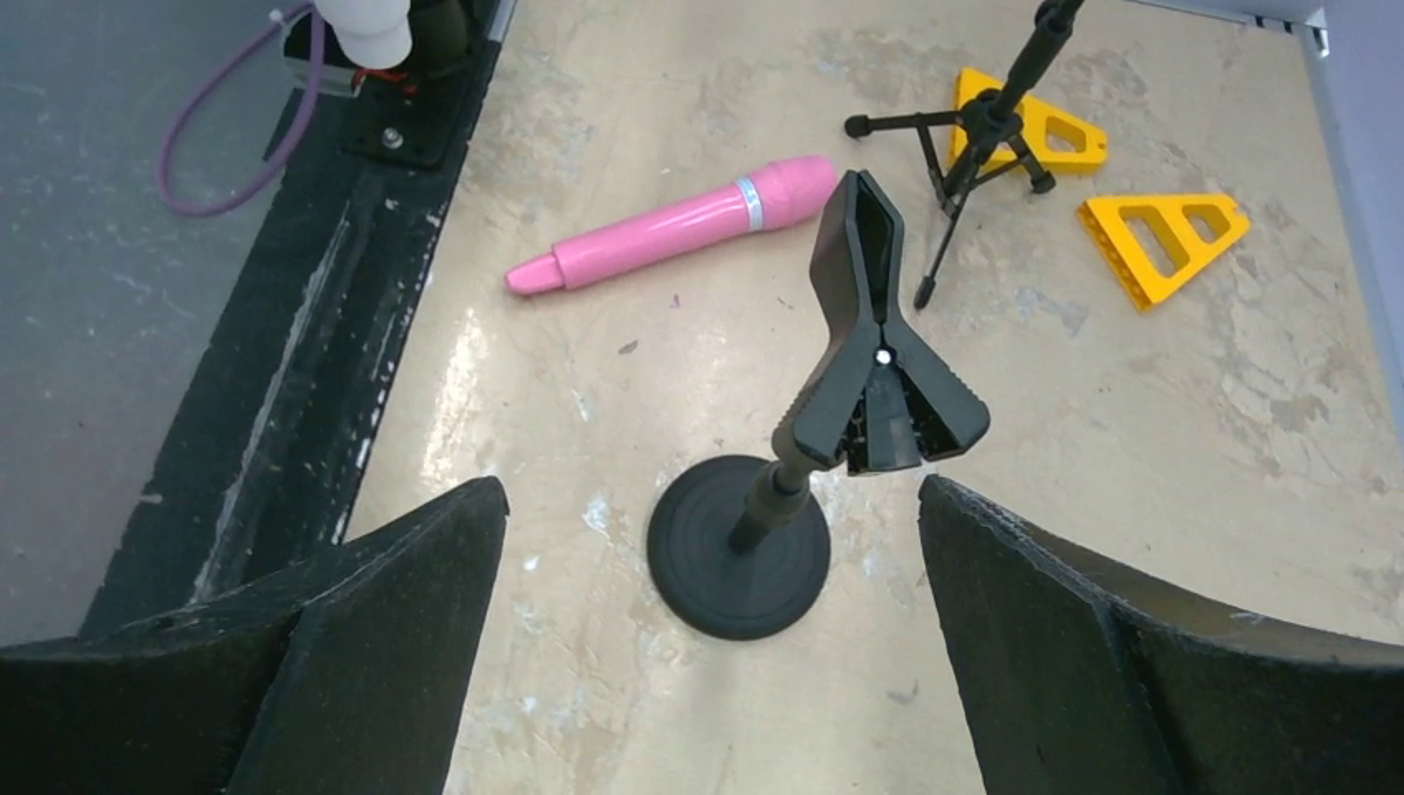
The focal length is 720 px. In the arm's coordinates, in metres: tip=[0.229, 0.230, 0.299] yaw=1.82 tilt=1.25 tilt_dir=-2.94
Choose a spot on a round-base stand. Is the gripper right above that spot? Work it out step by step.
Round-base stand: pixel (739, 595)
Spot straight below the gripper: (646, 664)
Offset right in the picture: about 0.052 m
Offset up in the picture: about 0.036 m
Picture right, in the arm's axes = (cos(yaw), sin(yaw)) = (cos(1.82), sin(1.82)) = (-0.247, 0.969)
Picture up, in the arm's axes = (-sin(yaw), cos(yaw)) = (-0.969, -0.247)
Move = offset right * picture right + offset up * picture up = 0.052 * (-0.247, 0.969) + 0.036 * (-0.969, -0.247) = (-0.048, 0.041) m
New position = tip + move = (0.229, 0.230) + (-0.048, 0.041) = (0.181, 0.271) m
Length of the move = sqrt((-0.048)^2 + 0.041^2) = 0.063 m
Lined up (within 0.02 m)? 0.063 >= 0.02, so no
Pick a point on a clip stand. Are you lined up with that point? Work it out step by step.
Clip stand: pixel (884, 414)
Spot straight below the gripper: (646, 664)
Offset right in the picture: about 0.047 m
Offset up in the picture: about 0.035 m
Picture right, in the arm's axes = (cos(yaw), sin(yaw)) = (cos(1.82), sin(1.82)) = (-0.247, 0.969)
Picture up, in the arm's axes = (-sin(yaw), cos(yaw)) = (-0.969, -0.247)
Move = offset right * picture right + offset up * picture up = 0.047 * (-0.247, 0.969) + 0.035 * (-0.969, -0.247) = (-0.046, 0.037) m
New position = tip + move = (0.229, 0.230) + (-0.046, 0.037) = (0.183, 0.267) m
Length of the move = sqrt((-0.046)^2 + 0.037^2) = 0.059 m
Lined up (within 0.02 m)? 0.059 >= 0.02, so no
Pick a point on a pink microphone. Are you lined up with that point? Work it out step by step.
Pink microphone: pixel (782, 191)
Spot straight below the gripper: (646, 664)
Offset right in the picture: about 0.078 m
Offset up in the picture: about 0.298 m
Picture right, in the arm's axes = (cos(yaw), sin(yaw)) = (cos(1.82), sin(1.82)) = (-0.247, 0.969)
Picture up, in the arm's axes = (-sin(yaw), cos(yaw)) = (-0.969, -0.247)
Move = offset right * picture right + offset up * picture up = 0.078 * (-0.247, 0.969) + 0.298 * (-0.969, -0.247) = (-0.308, 0.002) m
New position = tip + move = (0.229, 0.230) + (-0.308, 0.002) = (-0.079, 0.232) m
Length of the move = sqrt((-0.308)^2 + 0.002^2) = 0.308 m
Lined up (within 0.02 m)? 0.308 >= 0.02, so no
